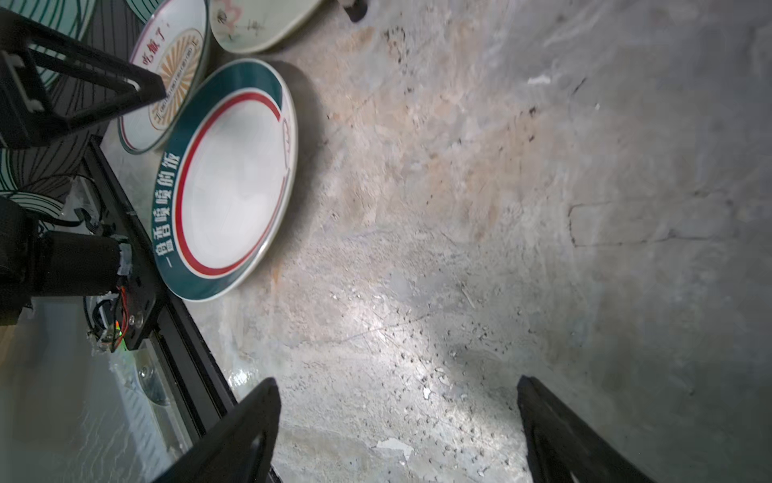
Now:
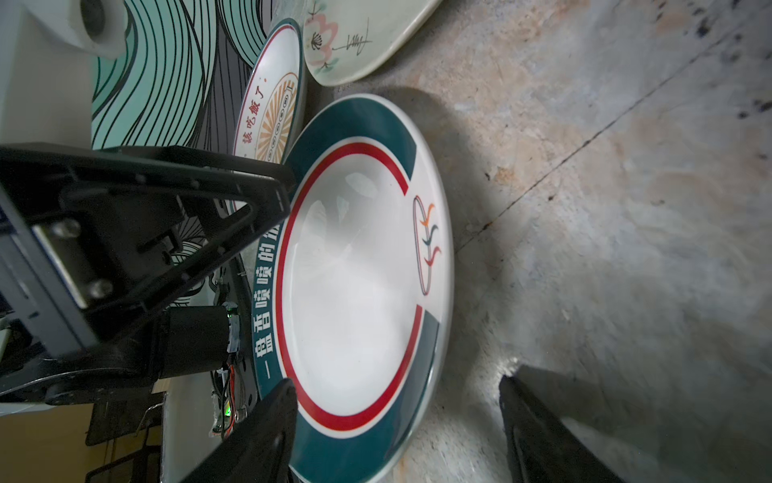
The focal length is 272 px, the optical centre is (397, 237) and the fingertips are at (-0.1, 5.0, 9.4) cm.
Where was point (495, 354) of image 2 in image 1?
[325, 203]
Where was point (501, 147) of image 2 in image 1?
[335, 102]
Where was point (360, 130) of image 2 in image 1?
[251, 83]
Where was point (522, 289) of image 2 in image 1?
[338, 169]
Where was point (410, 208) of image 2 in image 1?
[281, 126]
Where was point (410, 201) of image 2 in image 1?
[281, 122]
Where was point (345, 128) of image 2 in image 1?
[240, 82]
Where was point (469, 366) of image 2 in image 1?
[314, 212]
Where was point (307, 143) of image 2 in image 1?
[208, 91]
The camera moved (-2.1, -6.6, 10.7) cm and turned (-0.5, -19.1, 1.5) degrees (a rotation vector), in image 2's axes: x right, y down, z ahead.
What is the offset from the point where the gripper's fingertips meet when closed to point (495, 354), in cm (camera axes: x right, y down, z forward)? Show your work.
Match in image 1: (325, 203)
Lens distortion: small
Corrected for the turn = (325, 203) rotated by (0.5, 19.1, -1.5) degrees = (416, 202)
Disparity in y = 202 − 354 = -152 px
Pixels from centre = 202 − 237 = -35 px
Depth = (focal length × move down − pixels from centre × move ahead) / disparity = (272 × (-6.6) − (-35) × 10.7) / (-152) = (-1795.2 − (-374.5)) / (-152) = -1420.7 / (-152) = 9.3 cm
Right of the camera ≈ 3.4 cm
Down from the camera ≈ 3.8 cm
From the fingertips = (right, down, depth) − fingertips = (3.4, 3.8, 9.3) − (-0.1, 5.0, 9.4) = (3.5, -1.2, -0.1) cm
Between the fingers? maybe
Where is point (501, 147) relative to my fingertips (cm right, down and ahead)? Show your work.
Match in image 1: (335, 102)
Lens distortion: small
Corrected for the turn = (335, 102) rotated by (0.5, 19.1, -1.5) degrees = (423, 102)
Disparity in x = 423 − 501 = -78 px
Pixels from centre = 423 − 397 = 26 px
Depth = (focal length × move right − pixels from centre × move ahead) / disparity = (272 × (-2.1) − 26 × 10.7) / (-78) = (-571.2 − 278.2) / (-78) = -849.4 / (-78) = 10.9 cm
Right of the camera ≈ 4.2 cm
Down from the camera ≈ -3.4 cm
From the fingertips = (right, down, depth) − fingertips = (4.2, -3.4, 10.9) − (-0.1, 5.0, 9.4) = (4.3, -8.4, 1.5) cm
Between the fingers? no
